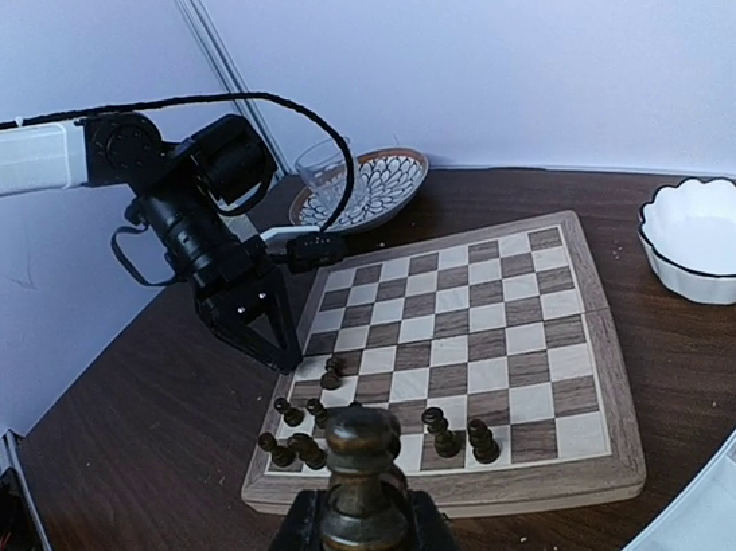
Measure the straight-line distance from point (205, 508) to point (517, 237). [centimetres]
Best guess: 38 cm.
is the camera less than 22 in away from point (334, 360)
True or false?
true
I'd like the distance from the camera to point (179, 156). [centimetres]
34 cm from the camera.
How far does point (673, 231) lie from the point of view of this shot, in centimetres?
Close to 36 cm.
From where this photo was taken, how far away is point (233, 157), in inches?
14 in from the camera.
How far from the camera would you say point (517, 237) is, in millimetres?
I'd estimate 429 mm.
